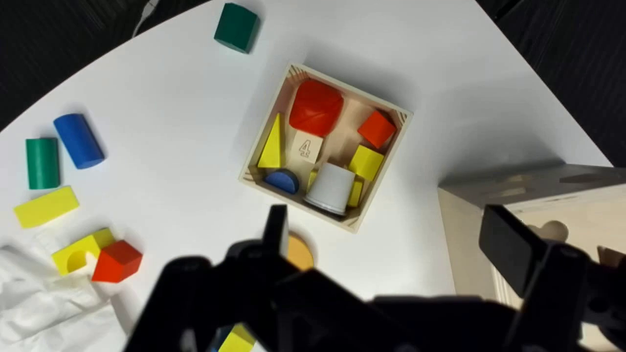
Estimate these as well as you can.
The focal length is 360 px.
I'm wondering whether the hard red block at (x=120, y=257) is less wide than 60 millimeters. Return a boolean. True
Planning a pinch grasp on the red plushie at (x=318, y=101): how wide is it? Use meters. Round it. 0.05
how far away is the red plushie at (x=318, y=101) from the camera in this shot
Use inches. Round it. 14
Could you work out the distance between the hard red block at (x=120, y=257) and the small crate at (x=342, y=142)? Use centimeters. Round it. 29
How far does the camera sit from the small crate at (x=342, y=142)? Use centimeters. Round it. 41
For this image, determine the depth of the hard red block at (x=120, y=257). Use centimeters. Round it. 42
